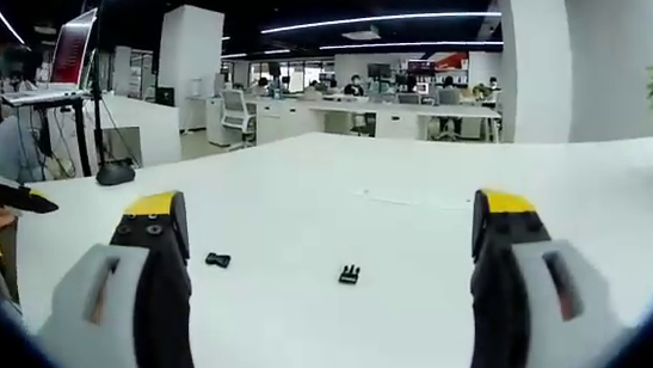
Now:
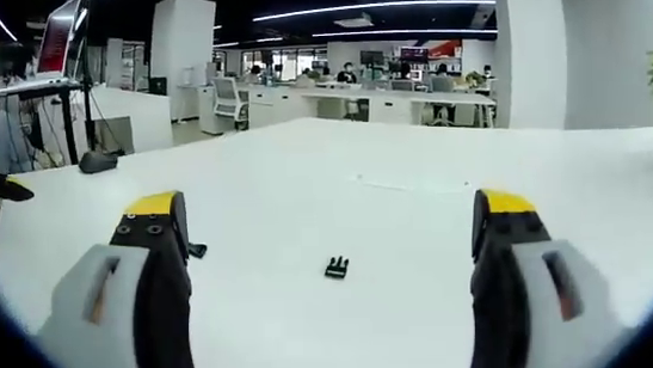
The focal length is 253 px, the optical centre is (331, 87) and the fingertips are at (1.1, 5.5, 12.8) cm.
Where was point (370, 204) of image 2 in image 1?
[377, 218]
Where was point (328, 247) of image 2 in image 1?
[337, 257]
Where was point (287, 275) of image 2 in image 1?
[301, 282]
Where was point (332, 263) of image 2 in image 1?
[345, 270]
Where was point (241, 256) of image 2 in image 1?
[258, 265]
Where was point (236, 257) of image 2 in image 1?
[249, 266]
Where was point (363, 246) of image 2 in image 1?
[371, 256]
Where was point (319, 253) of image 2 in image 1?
[328, 262]
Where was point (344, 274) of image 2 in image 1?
[356, 280]
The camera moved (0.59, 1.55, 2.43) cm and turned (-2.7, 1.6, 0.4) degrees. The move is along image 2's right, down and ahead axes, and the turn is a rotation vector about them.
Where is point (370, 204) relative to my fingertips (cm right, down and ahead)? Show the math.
In image 1: (377, 218)
Lens distortion: too large to triangulate
Estimated depth ~ 34.5 cm
Right of the camera ~ 5.9 cm
Down from the camera ~ 17.5 cm
From the fingertips = (right, down, depth) - fingertips = (5.9, 17.5, 34.5) - (1.1, 5.5, 12.8) = (4.8, 12.0, 21.7) cm
Is that point where the fingertips would close? no
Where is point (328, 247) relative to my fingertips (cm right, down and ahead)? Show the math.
In image 1: (337, 257)
Lens distortion: too large to triangulate
Estimated depth ~ 24.0 cm
Right of the camera ~ -0.3 cm
Down from the camera ~ 17.8 cm
From the fingertips = (right, down, depth) - fingertips = (-0.3, 17.8, 24.0) - (1.1, 5.5, 12.8) = (-1.4, 12.3, 11.2) cm
Is that point where the fingertips would close? no
